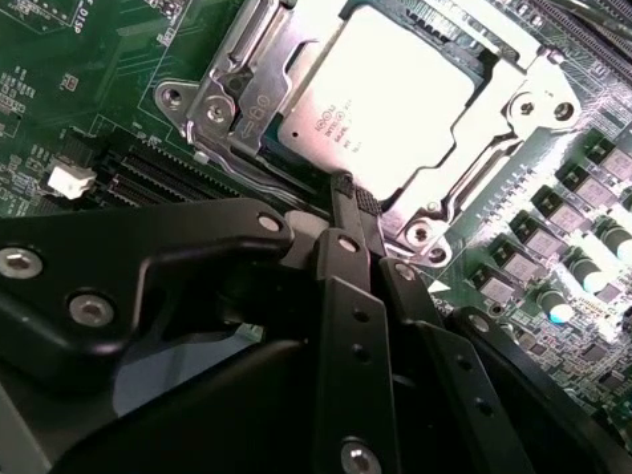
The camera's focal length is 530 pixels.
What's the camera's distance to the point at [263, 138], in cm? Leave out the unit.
14.7
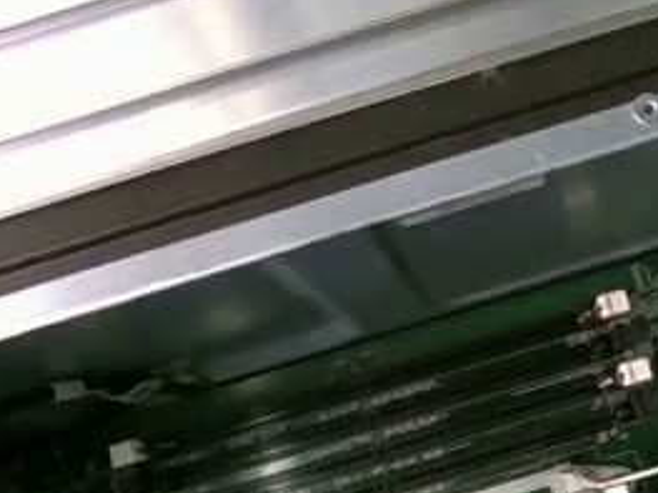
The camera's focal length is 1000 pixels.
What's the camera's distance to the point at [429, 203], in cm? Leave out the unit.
15.6
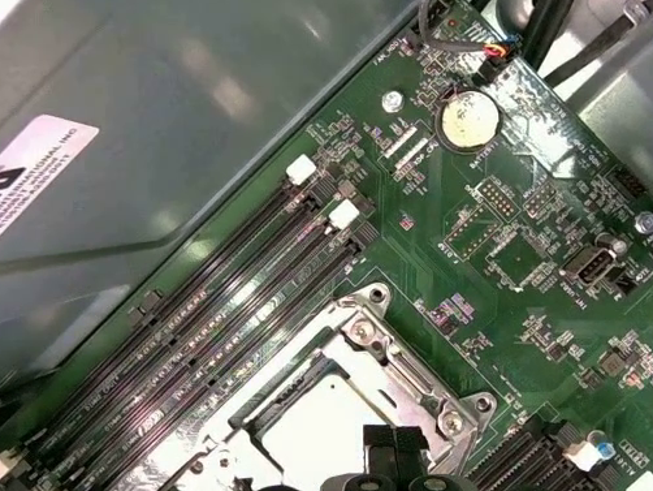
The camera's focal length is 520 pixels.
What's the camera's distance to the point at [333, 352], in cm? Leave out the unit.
18.3
